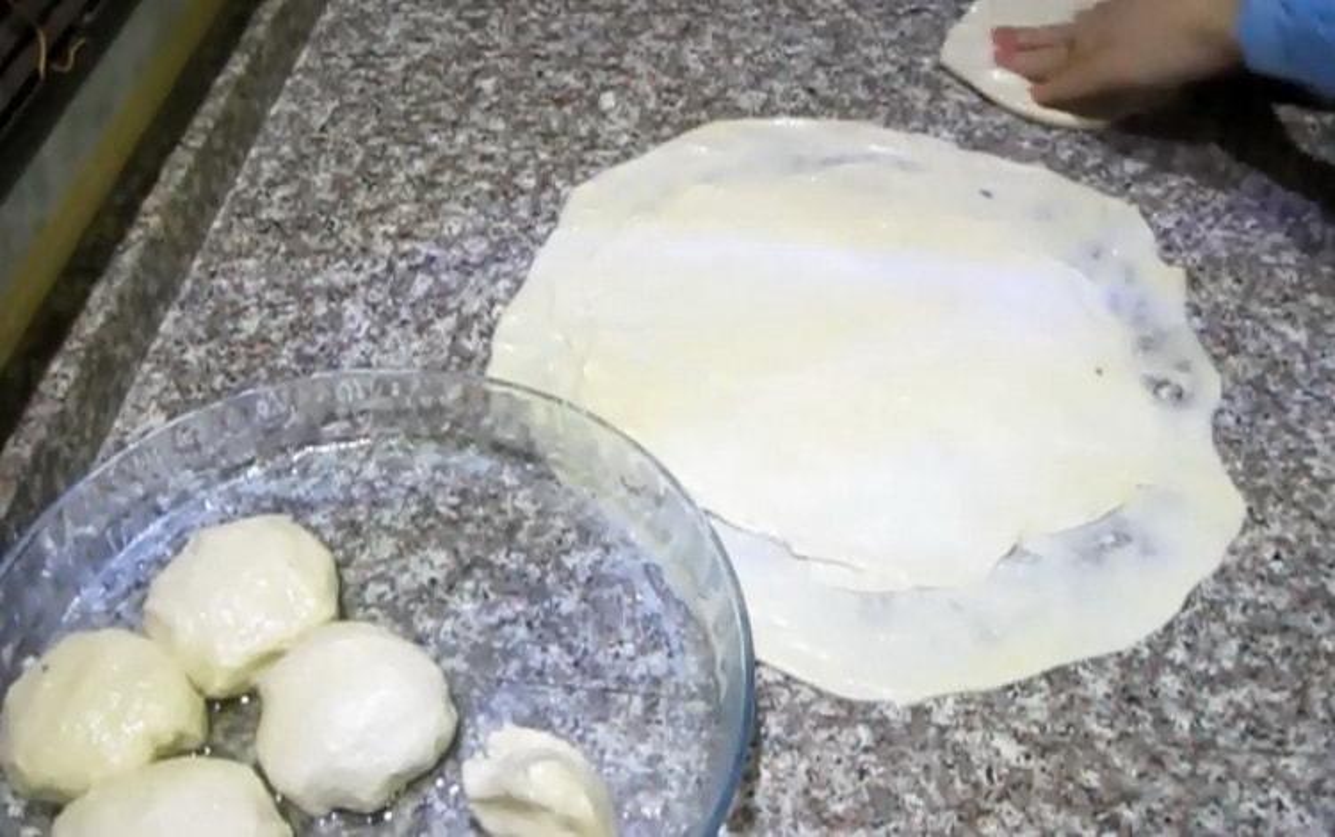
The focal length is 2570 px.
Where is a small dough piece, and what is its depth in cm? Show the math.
Pixel: (351, 718)
Opposite edges: (264, 771), (435, 665)
Span in the image = √((435 − 264)² + (771 − 665)²) = 201 px
Real span ≈ 6.7 cm
Depth = focal length × real span / span in the image = 2570 × 6.7 / 201 = 85.7 cm
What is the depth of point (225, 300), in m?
1.020
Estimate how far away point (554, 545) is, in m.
0.935
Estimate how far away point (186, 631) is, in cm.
87.4
